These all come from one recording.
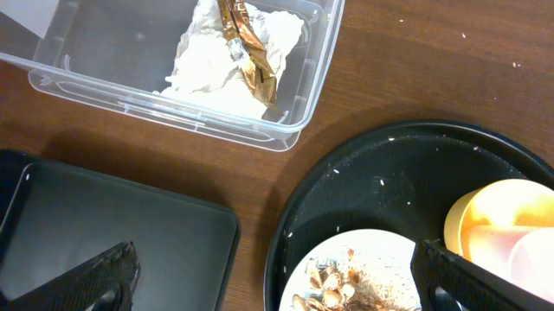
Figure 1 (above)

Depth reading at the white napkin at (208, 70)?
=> Estimated at 31.0 cm.
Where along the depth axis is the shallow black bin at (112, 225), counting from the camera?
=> Around 30.7 cm.
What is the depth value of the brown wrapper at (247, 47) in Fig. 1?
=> Depth: 29.7 cm.
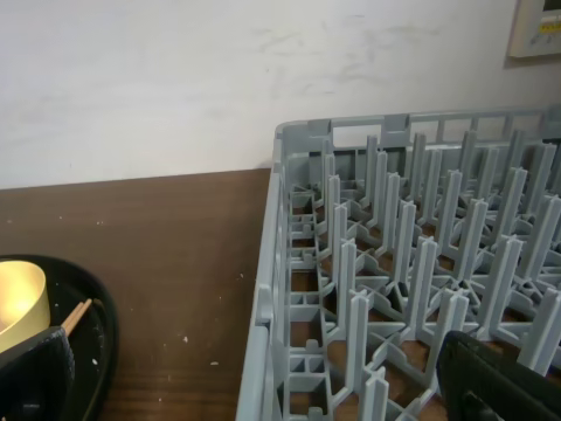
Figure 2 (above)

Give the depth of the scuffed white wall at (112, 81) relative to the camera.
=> Depth: 54.7 cm.
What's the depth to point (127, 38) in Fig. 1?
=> Roughly 33.7 cm from the viewpoint.
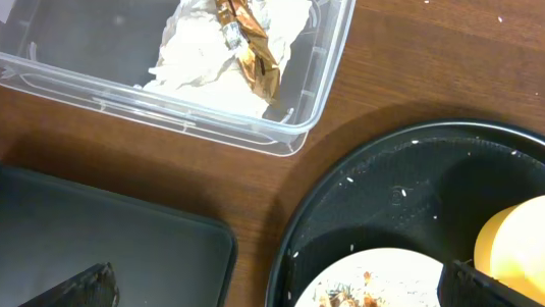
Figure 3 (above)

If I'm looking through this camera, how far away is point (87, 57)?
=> Somewhere near 33.9 cm.
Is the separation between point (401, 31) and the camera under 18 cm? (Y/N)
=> N
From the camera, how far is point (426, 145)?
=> Depth: 32.1 cm.
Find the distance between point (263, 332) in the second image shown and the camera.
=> It's about 18.5 cm away.
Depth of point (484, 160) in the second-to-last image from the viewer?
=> 43.4 cm from the camera.
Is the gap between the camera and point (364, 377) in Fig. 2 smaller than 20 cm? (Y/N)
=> N
